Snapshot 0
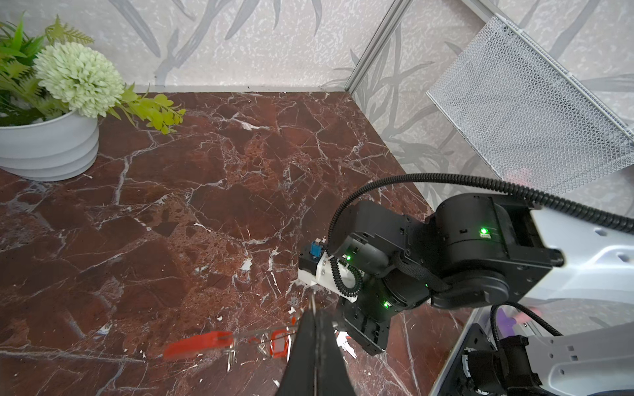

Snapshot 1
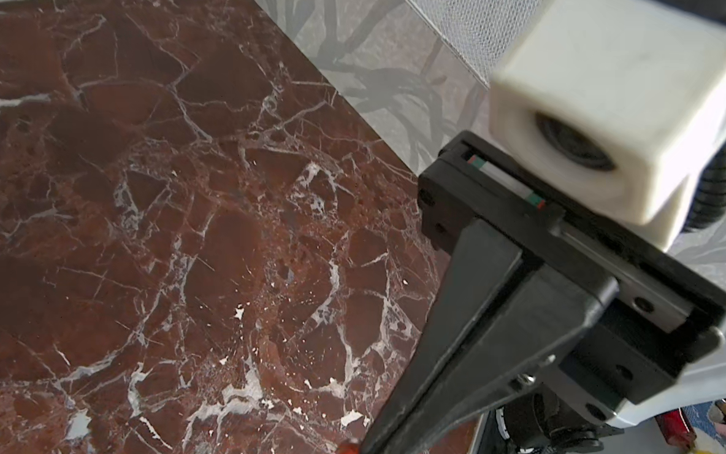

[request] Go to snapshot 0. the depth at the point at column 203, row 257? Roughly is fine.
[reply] It's 339 mm away.
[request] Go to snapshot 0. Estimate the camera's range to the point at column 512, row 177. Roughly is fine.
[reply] Around 532 mm.
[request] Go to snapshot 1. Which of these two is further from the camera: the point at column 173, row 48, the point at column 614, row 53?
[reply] The point at column 173, row 48, it's more distant.
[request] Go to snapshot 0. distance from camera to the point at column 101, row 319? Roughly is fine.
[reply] Maybe 261 mm.
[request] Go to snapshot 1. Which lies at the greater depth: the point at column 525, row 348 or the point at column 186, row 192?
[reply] The point at column 186, row 192.
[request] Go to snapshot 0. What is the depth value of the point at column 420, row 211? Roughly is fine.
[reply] Roughly 649 mm from the viewpoint.
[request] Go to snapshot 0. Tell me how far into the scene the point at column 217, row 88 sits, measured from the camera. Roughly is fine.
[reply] Maybe 533 mm.
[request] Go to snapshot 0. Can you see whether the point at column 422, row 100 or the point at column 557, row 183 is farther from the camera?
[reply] The point at column 422, row 100.
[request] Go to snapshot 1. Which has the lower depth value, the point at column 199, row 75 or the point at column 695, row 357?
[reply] Looks like the point at column 695, row 357.
